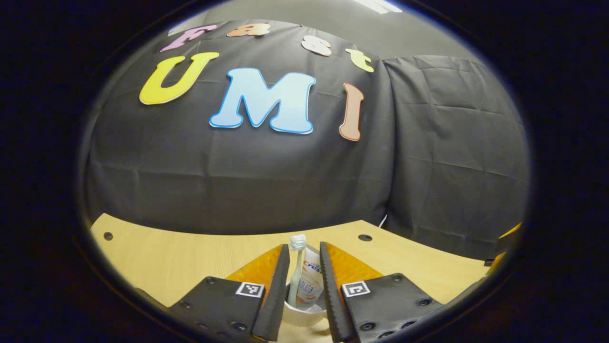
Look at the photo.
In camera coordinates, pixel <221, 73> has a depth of 38.8 cm.
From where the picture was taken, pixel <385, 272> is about 28.4 cm away.
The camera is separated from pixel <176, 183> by 38.8 cm.
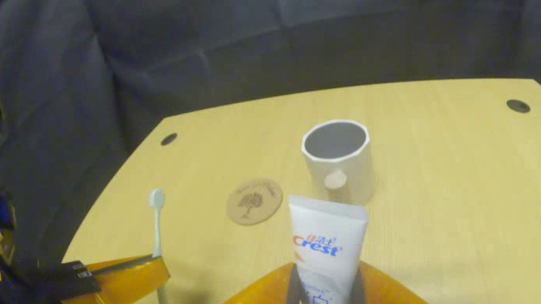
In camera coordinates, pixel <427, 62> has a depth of 49.7 cm.
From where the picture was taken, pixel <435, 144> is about 32.2 cm away.
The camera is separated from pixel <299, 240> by 11.6 cm.
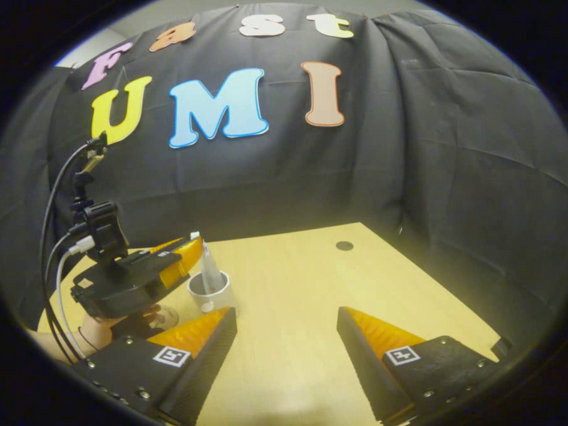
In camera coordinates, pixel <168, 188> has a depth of 62.7 cm.
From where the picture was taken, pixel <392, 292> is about 33.7 cm away.
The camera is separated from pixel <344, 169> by 68.7 cm.
